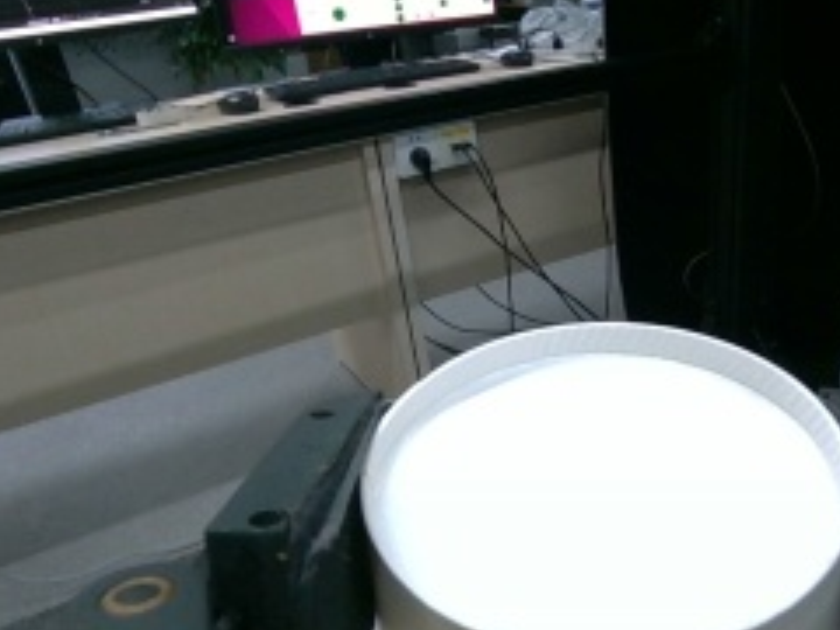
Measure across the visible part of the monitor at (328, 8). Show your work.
Physical size ≈ 57.8 cm
Edge pixels: (218, 8), (495, 8)
Size in pixels = 495 − 218 = 277 px
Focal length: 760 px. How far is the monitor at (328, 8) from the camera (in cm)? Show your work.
Distance = focal length × physical size / size in pixels = 760 × 57.8 / 277 = 158.6 cm
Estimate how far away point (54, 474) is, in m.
1.732
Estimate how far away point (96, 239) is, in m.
1.221
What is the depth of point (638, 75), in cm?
117.0
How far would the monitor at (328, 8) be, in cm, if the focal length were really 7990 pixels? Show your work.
Distance = focal length × physical size / size in pixels = 7990 × 57.8 / 277 = 1667.2 cm
